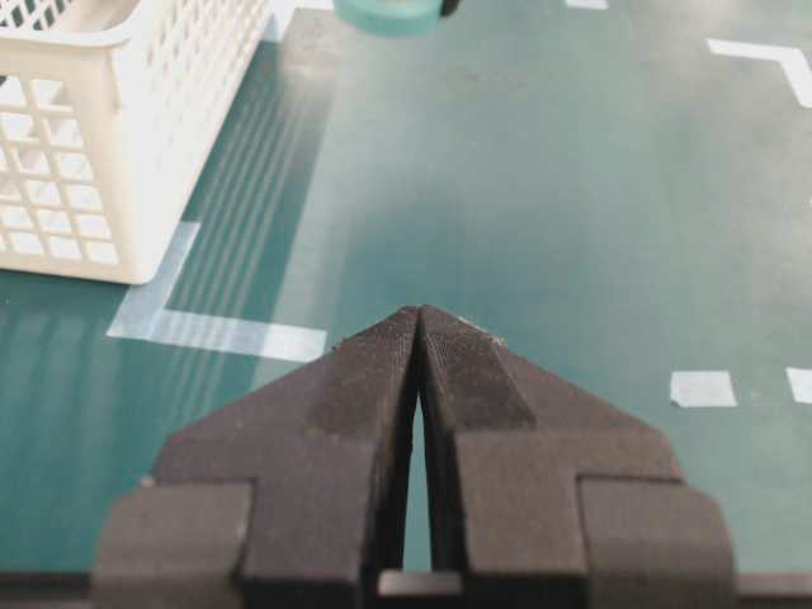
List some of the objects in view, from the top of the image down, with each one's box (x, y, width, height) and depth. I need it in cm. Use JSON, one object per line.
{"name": "white plastic basket", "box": [0, 0, 272, 284], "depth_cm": 27.4}
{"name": "white tape", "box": [707, 39, 105, 70], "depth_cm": 53.1}
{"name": "white tape", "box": [107, 222, 219, 141], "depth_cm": 33.6}
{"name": "white tape", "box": [787, 368, 25, 37], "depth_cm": 33.8}
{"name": "white tape", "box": [670, 372, 67, 37], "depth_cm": 33.0}

